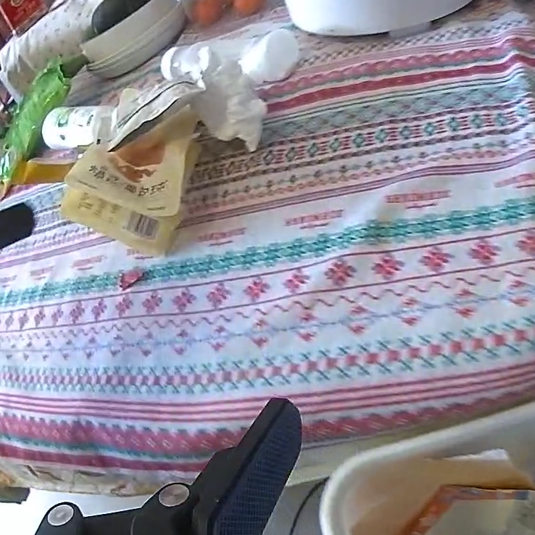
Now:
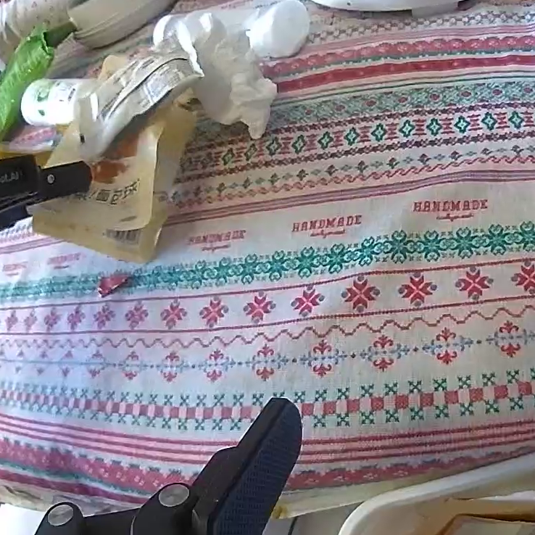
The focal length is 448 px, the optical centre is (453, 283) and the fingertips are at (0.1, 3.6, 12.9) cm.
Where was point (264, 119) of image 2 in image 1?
[257, 134]
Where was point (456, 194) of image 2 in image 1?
[422, 187]
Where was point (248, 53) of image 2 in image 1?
[241, 78]
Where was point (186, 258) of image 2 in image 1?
[196, 253]
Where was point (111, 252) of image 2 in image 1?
[130, 250]
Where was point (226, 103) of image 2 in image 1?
[223, 121]
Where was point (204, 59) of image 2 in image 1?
[207, 84]
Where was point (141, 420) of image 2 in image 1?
[155, 389]
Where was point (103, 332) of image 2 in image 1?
[123, 318]
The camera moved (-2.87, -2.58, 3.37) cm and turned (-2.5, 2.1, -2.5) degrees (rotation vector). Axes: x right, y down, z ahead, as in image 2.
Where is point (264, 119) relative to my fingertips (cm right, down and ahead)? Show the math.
Same point in image 1: (257, 134)
Lens distortion: too large to triangulate
Depth by eye ≈ 26.0 cm
Right of the camera ≈ -12.4 cm
Down from the camera ≈ -10.7 cm
From the fingertips = (right, down, depth) - fingertips = (-12.4, -10.7, 26.0) - (0.1, 3.6, 12.9) = (-12.5, -14.3, 13.1) cm
Is that point where the fingertips would close? no
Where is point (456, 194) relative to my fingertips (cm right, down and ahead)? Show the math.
Same point in image 1: (422, 187)
Lens distortion: small
Corrected for the turn = (422, 187) rotated by (2.5, -2.1, 2.5) degrees = (410, 164)
Shift in x = 410 - 456 = -46 px
Pixels from centre = 410 - 453 = -43 px
Depth = (focal length * move right - pixels from centre * move ahead) / shift = (448 * (-2.87) - (-43) * 3.37) / (-46) = (-1285.76 - (-144.91)) / (-46) = -1140.85 / (-46) = 24.8 cm
Right of the camera = (x - centre x) * depth / focal length = (456 - 453) * 24.8 / 448 = 0.2 cm
Down from the camera = (y - centre y) * depth / focal length = (194 - 283) * 24.8 / 448 = -4.9 cm
From the fingertips = (right, down, depth) - fingertips = (0.2, -4.9, 24.8) - (0.1, 3.6, 12.9) = (0.1, -8.5, 11.9) cm
Is that point where the fingertips would close? no
